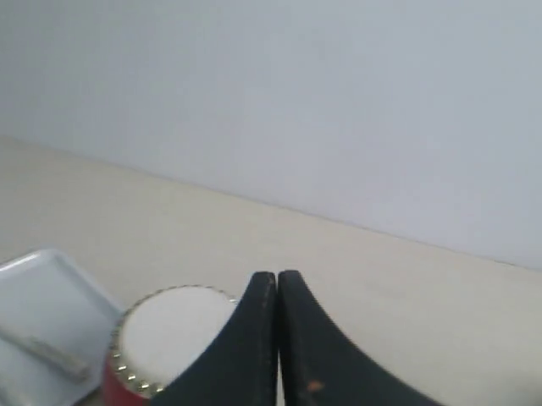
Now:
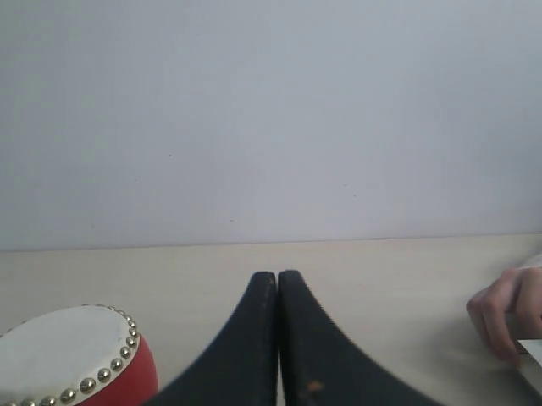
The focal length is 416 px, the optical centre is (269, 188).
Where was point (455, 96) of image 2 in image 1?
out of view
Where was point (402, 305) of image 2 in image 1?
[510, 355]
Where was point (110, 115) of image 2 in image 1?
[257, 81]
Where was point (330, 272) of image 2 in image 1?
[439, 290]
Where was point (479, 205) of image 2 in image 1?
out of view
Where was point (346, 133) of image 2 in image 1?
[503, 151]
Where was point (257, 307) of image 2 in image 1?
on the gripper
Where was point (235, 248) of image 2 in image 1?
[344, 230]
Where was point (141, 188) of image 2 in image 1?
[270, 153]
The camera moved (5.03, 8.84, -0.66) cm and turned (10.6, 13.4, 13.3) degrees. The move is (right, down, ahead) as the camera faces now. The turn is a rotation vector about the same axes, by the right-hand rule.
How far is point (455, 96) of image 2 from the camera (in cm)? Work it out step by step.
In image 1: out of view, so can't triangulate
Depth by eye ≈ 60.1 cm
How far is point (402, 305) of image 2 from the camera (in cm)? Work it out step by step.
In image 1: (510, 355)
Lens distortion: small
Corrected for the turn = (510, 355) rotated by (-10.6, -13.4, -13.3) degrees = (445, 377)
Disparity in y = 377 − 305 = 72 px
Pixels from centre = 377 − 188 = 189 px
Depth = (focal length × move down − pixels from centre × move ahead) ÷ disparity = (416 × 8.84 − 189 × (-0.66)) ÷ 72 = (3677.44 − (-124.74)) ÷ 72 = 3802.18 ÷ 72 = 52.8 cm
